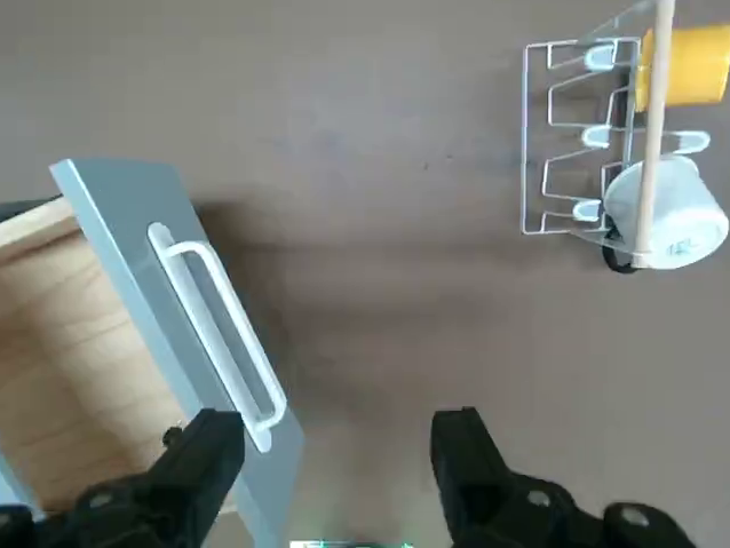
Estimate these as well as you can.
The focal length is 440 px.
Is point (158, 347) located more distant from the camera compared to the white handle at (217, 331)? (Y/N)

N

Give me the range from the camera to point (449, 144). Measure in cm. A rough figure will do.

56

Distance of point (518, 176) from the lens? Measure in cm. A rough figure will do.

57

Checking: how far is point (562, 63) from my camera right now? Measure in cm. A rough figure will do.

53

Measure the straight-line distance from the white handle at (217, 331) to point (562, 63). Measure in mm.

497

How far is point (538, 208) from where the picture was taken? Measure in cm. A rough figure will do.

57

